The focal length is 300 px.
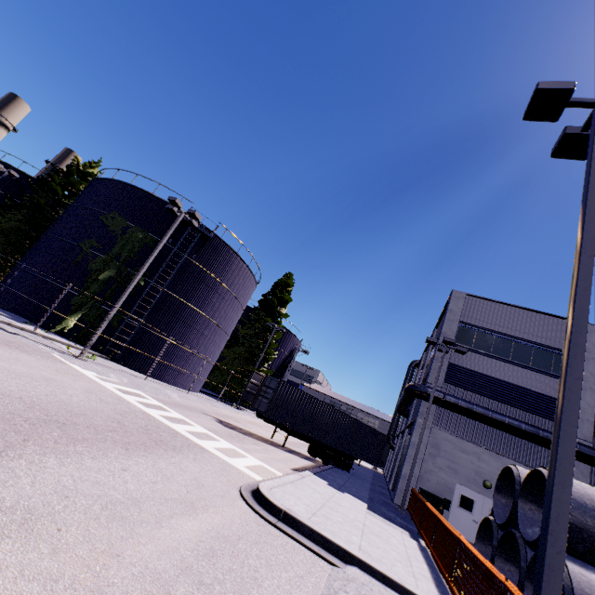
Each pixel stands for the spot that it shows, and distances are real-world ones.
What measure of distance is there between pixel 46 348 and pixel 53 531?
45.4ft

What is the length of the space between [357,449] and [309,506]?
15213 mm

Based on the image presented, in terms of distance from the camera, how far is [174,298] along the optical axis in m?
23.0

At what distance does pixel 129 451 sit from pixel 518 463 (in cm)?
2074

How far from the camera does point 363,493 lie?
49.6ft

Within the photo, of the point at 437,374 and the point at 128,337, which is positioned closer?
the point at 437,374

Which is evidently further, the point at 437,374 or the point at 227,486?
the point at 437,374

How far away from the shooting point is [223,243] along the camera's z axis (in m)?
25.7

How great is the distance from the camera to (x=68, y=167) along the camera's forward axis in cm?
2912

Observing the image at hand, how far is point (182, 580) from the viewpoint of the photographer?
360 cm

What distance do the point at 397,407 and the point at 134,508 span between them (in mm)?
26436

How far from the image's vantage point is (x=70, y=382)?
10.2 meters

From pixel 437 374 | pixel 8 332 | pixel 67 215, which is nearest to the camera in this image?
pixel 8 332

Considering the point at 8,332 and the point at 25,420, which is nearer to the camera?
the point at 25,420

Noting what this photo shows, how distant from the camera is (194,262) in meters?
24.0

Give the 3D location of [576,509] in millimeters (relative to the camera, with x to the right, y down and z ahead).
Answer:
(6661, 5065, 7094)

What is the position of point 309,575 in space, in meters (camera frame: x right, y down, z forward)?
(0.20, 4.80, 5.14)

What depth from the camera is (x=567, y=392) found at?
3.86 metres

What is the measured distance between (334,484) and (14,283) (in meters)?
24.9

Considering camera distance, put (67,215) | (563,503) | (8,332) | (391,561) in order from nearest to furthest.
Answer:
(563,503) < (391,561) < (8,332) < (67,215)

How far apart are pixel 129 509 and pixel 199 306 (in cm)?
2090

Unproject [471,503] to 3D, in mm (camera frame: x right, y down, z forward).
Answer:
(10043, 11865, 17141)

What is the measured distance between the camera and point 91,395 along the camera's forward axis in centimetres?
988
